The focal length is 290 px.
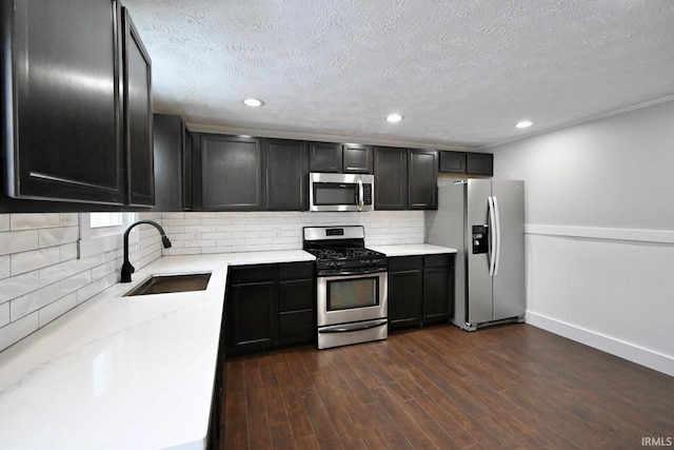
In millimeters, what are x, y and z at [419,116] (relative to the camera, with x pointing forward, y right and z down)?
(2834, 814, -1068)

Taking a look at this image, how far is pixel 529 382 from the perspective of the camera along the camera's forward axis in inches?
92.3

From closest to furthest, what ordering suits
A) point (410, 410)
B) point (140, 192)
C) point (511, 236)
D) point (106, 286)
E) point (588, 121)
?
point (140, 192) < point (106, 286) < point (410, 410) < point (588, 121) < point (511, 236)

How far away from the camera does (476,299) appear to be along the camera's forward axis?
338 cm

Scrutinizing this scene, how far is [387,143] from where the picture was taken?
153 inches

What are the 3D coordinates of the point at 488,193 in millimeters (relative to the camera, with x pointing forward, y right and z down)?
(3393, 1781, -372)

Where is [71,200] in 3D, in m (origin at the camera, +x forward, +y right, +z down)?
(0.59, -0.55, -0.05)

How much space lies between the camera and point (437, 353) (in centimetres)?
284

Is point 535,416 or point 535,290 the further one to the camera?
point 535,290

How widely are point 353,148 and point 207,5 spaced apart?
2.23m

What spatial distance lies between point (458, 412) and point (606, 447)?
801mm

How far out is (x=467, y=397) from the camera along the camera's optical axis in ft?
7.07

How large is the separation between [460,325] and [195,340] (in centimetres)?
321

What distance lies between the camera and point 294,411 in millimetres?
2031

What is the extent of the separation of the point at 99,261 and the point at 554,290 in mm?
4218

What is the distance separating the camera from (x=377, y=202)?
11.6ft

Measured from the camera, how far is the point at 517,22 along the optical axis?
4.64 feet

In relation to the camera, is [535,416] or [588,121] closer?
[535,416]

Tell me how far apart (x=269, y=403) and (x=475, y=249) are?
8.82 feet

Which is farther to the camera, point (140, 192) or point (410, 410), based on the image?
point (410, 410)

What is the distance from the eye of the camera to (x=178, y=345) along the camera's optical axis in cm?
101

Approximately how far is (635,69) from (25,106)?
118 inches

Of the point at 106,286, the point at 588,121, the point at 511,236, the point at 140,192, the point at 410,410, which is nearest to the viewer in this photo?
the point at 140,192
